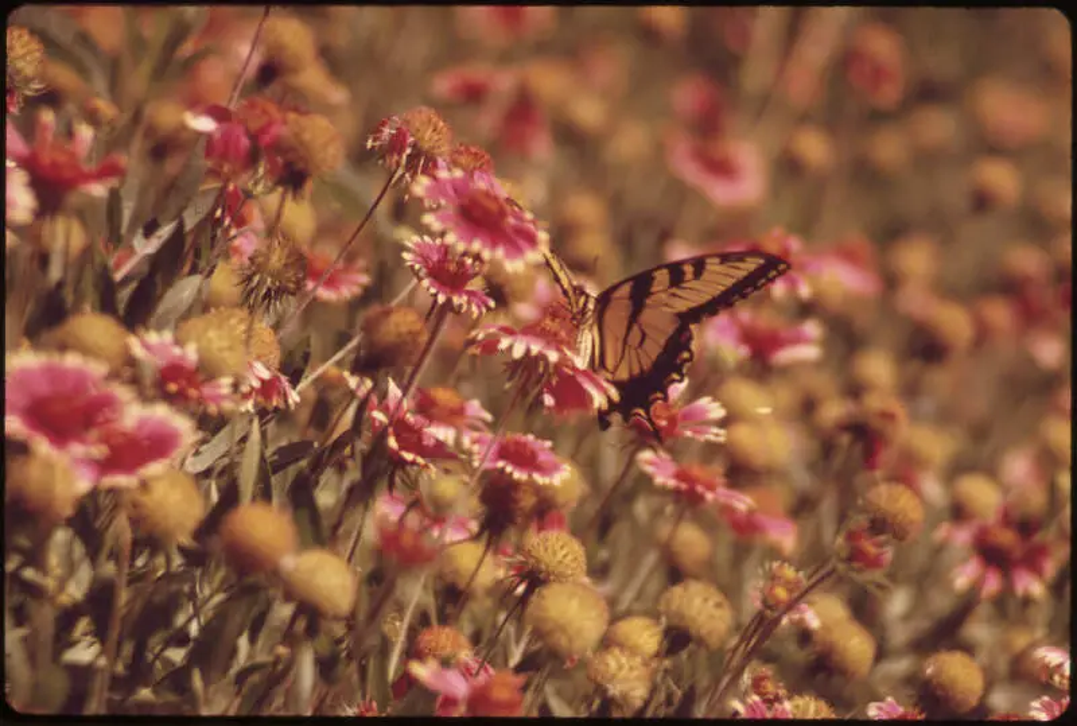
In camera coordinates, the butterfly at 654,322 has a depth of 0.44 metres.
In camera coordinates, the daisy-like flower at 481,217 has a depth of 0.38 metres.
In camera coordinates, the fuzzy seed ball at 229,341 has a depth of 0.35 metres.
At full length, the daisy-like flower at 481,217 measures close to 0.03 metres.
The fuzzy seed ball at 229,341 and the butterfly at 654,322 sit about 0.13 metres from each other.
